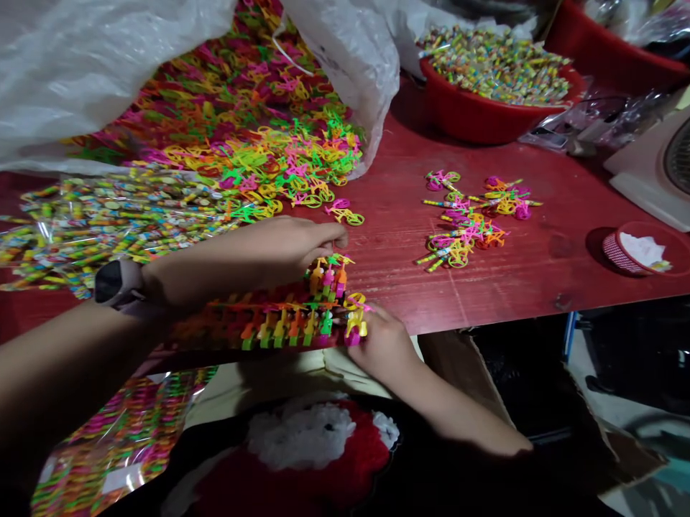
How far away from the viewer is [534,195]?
0.431 metres

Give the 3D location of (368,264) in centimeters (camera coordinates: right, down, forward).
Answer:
(4.1, 1.2, 37.0)

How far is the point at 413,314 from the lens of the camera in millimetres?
331

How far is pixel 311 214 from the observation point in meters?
0.415

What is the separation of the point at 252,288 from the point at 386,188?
358 millimetres

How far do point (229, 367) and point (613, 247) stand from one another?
0.746 m

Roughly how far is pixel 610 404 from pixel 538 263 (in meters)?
1.145

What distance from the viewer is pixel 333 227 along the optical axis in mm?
216

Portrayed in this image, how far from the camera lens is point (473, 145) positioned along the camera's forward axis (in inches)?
19.78

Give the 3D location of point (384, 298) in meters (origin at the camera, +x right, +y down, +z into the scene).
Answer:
(0.062, 0.081, 0.343)

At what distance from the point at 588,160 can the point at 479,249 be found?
1.552 ft

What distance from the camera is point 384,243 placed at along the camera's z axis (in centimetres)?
38.5

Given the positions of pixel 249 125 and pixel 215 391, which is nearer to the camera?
pixel 215 391

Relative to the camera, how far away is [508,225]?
399 millimetres

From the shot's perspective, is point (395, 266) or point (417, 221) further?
point (417, 221)

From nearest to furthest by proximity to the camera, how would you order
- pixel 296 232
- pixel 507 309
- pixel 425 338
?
pixel 296 232
pixel 507 309
pixel 425 338

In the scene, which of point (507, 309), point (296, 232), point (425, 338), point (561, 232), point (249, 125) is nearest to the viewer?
point (296, 232)

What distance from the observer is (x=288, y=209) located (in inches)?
16.68

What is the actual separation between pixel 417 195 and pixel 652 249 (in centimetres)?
48.3

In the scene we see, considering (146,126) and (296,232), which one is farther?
(146,126)

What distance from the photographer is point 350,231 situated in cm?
39.7

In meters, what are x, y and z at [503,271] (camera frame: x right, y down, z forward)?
(0.278, 0.031, 0.358)

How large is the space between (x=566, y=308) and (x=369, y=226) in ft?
1.251
